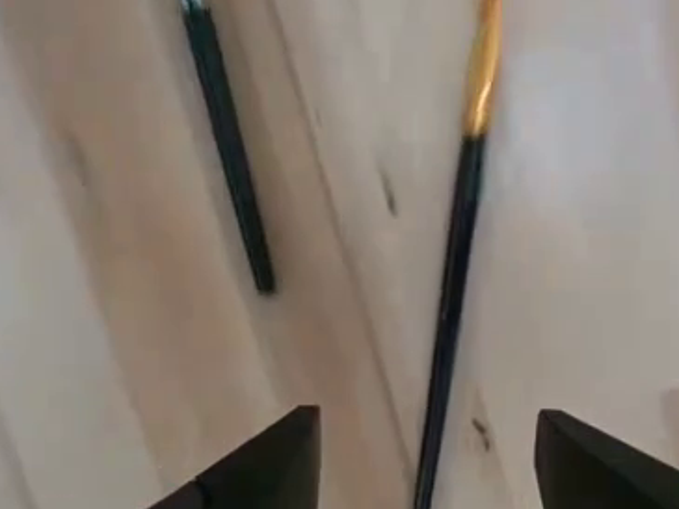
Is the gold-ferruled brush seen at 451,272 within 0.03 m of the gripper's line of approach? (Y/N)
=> Y.
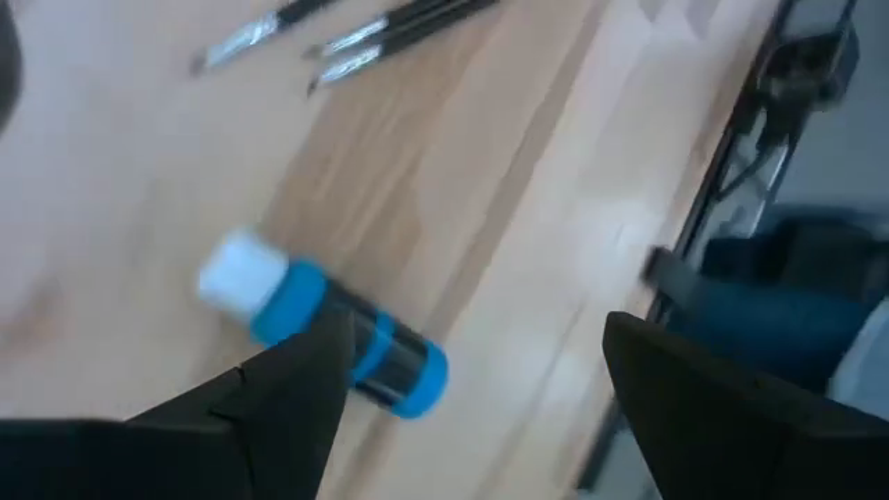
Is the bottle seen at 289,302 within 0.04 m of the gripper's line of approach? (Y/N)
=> N.
